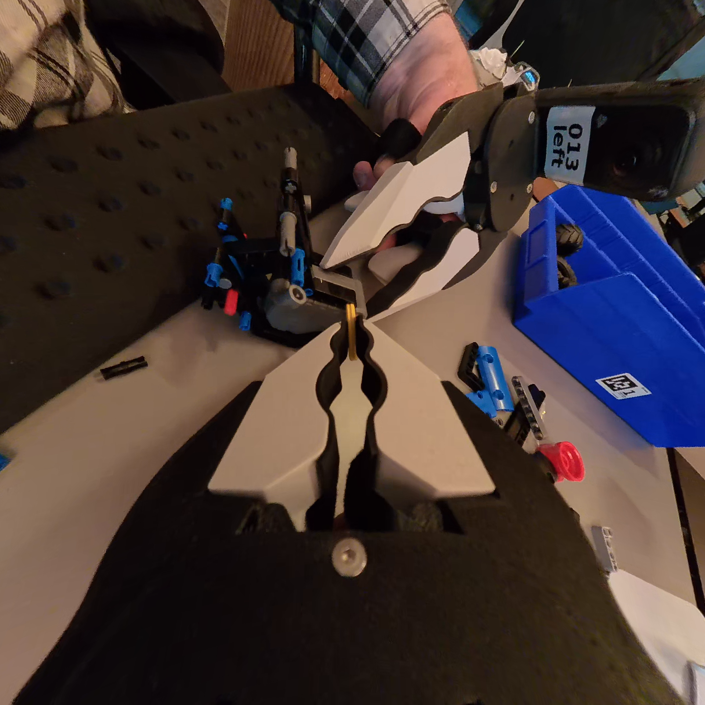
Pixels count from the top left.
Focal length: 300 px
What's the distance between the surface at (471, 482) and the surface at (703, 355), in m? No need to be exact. about 0.32 metres
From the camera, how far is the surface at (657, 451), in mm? about 368 millimetres
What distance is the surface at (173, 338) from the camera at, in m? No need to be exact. about 0.15 metres
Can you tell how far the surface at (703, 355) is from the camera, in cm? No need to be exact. about 24 centimetres
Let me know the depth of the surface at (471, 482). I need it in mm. about 65 millimetres
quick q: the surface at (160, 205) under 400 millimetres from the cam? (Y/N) Y
